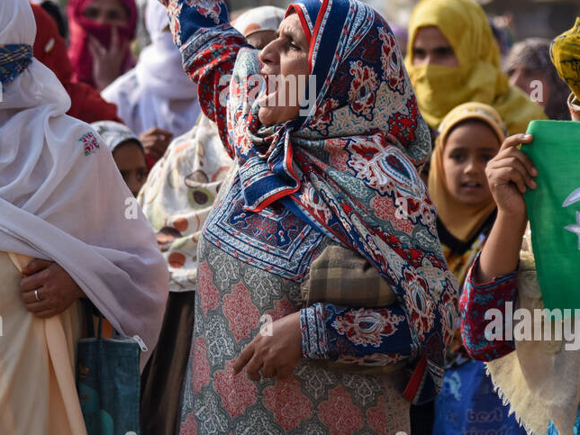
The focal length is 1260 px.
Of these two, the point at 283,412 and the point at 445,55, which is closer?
the point at 283,412

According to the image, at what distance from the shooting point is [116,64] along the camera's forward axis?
5986mm

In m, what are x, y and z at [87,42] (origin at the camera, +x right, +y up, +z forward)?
(-0.96, 0.83, 5.93)

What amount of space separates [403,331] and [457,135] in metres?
1.61

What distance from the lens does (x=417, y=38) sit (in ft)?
16.8

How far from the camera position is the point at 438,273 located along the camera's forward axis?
283cm

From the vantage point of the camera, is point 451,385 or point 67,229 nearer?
point 67,229

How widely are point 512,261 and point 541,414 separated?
1.13ft

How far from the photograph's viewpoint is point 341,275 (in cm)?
275

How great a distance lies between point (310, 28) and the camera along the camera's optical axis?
2850mm

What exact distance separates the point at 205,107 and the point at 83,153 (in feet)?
1.09

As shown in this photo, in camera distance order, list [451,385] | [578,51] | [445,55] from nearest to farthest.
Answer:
[578,51] → [451,385] → [445,55]

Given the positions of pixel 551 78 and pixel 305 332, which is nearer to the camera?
pixel 305 332

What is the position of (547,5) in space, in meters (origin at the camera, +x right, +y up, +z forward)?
(3.72, 3.06, 18.20)

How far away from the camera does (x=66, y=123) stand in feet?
10.2

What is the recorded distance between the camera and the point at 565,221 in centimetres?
272

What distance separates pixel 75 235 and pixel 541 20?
16.4 metres

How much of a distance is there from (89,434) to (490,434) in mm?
1503

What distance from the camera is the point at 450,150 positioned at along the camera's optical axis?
4251 millimetres

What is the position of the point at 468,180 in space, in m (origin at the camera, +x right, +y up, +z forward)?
(0.59, 0.12, 4.16)

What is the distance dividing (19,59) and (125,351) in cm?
75

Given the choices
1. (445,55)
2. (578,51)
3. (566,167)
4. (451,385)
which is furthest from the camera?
(445,55)

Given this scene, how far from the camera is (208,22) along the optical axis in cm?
320
